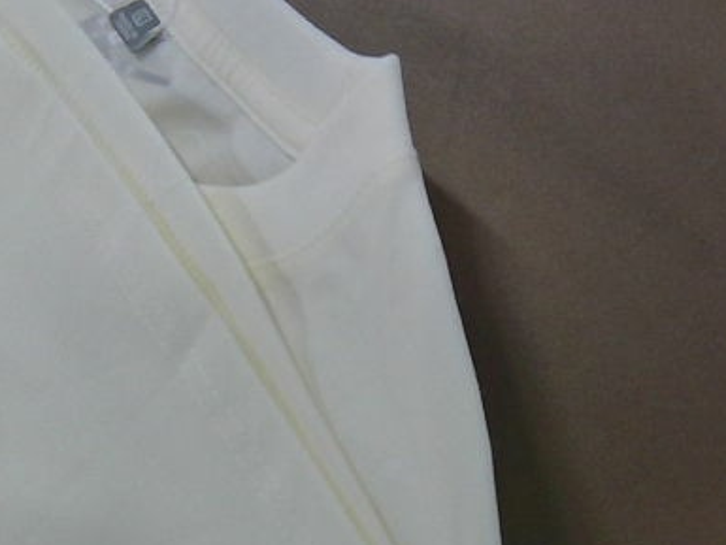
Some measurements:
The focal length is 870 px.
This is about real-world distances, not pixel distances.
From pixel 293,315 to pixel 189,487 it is 2.2 in.
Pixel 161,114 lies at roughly 9.6 in from the camera.
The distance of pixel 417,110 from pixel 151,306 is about 3.5 in.
